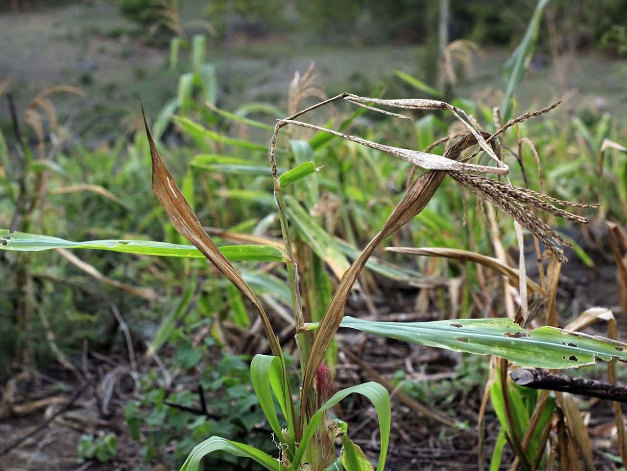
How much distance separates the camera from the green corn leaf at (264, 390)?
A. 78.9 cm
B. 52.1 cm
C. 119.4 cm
C.
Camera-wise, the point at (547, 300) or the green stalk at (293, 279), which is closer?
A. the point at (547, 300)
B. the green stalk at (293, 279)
B.
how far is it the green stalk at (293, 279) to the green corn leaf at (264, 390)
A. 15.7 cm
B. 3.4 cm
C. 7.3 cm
A.
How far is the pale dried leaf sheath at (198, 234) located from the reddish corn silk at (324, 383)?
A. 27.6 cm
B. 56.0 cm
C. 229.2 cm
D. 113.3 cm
A.
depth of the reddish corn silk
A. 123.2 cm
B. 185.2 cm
A.
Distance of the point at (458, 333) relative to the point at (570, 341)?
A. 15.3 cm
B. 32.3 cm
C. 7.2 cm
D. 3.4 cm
A.
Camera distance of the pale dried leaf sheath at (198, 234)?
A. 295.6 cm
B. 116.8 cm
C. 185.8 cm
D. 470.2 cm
B.
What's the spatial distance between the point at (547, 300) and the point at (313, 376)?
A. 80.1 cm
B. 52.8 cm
B.
